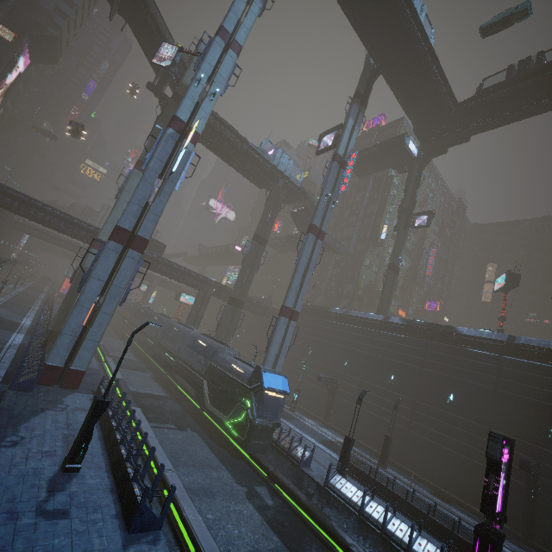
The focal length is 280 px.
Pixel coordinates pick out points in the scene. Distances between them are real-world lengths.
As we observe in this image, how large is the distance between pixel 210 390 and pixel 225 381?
2225 mm

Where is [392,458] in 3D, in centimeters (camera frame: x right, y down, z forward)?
(1135, 1772, 2681)

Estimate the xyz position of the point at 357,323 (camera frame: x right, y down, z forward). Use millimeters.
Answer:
(10631, 6244, 36000)

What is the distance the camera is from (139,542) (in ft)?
26.1

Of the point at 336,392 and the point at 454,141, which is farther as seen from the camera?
the point at 454,141

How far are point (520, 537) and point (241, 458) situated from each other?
19308 mm

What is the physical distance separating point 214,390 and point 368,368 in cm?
1882

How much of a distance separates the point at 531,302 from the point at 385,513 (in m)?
82.9

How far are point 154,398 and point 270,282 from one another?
1963 inches

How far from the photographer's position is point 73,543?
7223 mm

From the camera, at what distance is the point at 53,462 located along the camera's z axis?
9898 mm

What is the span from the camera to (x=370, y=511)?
13.8 m

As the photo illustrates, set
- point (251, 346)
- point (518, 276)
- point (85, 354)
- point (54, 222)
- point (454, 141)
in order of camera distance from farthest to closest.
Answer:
point (251, 346)
point (454, 141)
point (518, 276)
point (54, 222)
point (85, 354)

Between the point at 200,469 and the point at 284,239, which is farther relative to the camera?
the point at 284,239

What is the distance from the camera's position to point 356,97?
3250 cm

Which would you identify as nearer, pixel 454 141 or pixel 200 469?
pixel 200 469

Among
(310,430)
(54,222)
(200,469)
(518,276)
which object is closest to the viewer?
(200,469)

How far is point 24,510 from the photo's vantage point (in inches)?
302

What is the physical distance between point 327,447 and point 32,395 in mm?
20690

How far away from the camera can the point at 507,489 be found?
40.9 ft

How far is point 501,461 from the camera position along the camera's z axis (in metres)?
11.6

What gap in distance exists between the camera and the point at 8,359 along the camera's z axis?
17719mm

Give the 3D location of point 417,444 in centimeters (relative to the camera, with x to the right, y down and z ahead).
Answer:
(1316, 1565, 2561)
